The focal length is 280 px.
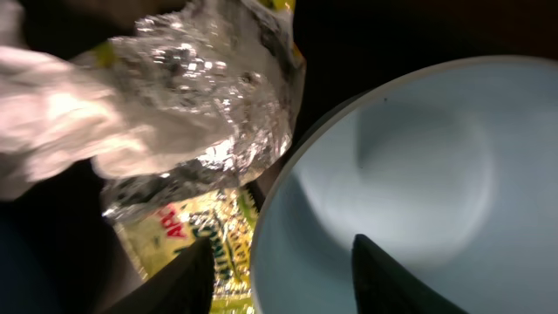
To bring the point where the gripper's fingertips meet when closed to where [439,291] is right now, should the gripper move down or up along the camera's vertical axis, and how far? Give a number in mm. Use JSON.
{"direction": "down", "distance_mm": 29}

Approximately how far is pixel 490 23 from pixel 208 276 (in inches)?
5.51

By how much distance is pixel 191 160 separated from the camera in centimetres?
10.5

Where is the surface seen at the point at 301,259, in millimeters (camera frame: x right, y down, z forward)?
(11, 45, 121)

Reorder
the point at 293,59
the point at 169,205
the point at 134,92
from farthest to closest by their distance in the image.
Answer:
1. the point at 169,205
2. the point at 134,92
3. the point at 293,59

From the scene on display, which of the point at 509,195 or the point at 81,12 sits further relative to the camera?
the point at 509,195

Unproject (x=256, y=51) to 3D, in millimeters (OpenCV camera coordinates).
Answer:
(-5, -25, 67)

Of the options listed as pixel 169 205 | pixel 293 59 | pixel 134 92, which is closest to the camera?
pixel 293 59

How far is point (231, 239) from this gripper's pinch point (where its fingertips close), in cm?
3.2

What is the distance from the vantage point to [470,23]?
0.11 metres

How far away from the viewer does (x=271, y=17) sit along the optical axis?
0.06 metres

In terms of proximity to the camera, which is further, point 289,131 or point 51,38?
point 51,38

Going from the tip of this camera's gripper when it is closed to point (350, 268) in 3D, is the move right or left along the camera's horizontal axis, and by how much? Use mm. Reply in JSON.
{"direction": "right", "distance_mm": 36}

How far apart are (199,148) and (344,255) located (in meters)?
0.09

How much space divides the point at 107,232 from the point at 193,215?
4.6cm

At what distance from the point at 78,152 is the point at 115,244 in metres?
0.06

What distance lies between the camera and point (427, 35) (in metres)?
0.11

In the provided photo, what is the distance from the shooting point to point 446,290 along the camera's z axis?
130 mm

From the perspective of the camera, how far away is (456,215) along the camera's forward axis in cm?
13.3

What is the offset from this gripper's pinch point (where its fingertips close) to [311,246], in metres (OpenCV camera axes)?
(0.016, 0.006, 0.033)

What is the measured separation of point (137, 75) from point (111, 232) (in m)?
0.08

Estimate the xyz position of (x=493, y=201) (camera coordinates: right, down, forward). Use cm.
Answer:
(9.8, 2.0, 12.6)

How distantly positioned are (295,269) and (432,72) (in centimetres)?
8.8

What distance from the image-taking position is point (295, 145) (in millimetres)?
122

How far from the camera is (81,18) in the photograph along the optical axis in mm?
101

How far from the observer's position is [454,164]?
125 millimetres

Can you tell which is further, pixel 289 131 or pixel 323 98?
pixel 323 98
